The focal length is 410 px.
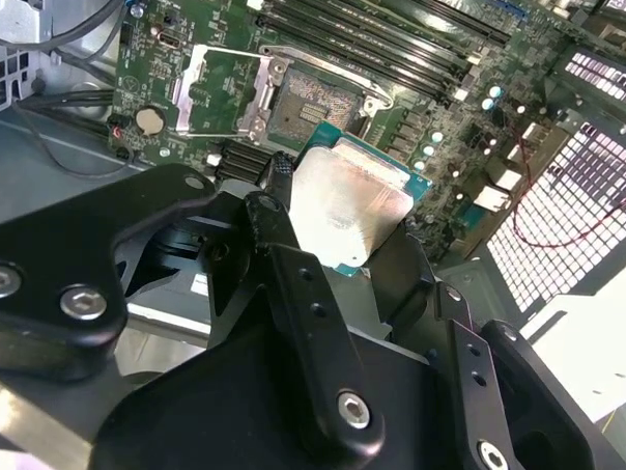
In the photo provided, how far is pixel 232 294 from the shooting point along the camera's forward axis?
3.90 inches

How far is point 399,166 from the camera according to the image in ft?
0.459

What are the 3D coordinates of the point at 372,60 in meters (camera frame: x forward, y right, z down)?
(0.282, 0.041, -0.120)

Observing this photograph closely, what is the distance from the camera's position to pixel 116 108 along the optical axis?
307 millimetres

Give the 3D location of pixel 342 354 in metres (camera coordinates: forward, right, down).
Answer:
(0.070, 0.005, 0.020)

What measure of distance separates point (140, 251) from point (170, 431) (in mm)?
43

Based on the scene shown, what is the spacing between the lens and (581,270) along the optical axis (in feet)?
0.770

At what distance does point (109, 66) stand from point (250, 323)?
0.296 m

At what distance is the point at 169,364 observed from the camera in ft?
1.266

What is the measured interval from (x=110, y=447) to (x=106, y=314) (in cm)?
1.9

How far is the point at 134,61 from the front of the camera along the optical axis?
287mm

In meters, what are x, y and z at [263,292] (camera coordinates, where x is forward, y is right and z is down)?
(0.086, -0.010, 0.012)

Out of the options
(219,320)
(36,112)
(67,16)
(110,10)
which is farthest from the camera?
(36,112)

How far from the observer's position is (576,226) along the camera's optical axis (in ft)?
0.815

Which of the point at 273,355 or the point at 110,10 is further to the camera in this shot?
the point at 110,10

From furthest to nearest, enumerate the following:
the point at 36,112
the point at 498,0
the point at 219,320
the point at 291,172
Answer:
the point at 36,112, the point at 498,0, the point at 291,172, the point at 219,320

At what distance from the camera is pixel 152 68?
0.289 meters

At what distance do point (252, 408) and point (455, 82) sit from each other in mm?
279

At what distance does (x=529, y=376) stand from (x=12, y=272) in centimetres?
11.0

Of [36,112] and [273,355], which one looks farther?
[36,112]

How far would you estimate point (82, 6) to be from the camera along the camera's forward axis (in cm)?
27.8

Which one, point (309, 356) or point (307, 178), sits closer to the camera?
point (309, 356)

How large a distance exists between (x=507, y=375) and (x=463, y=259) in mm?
248
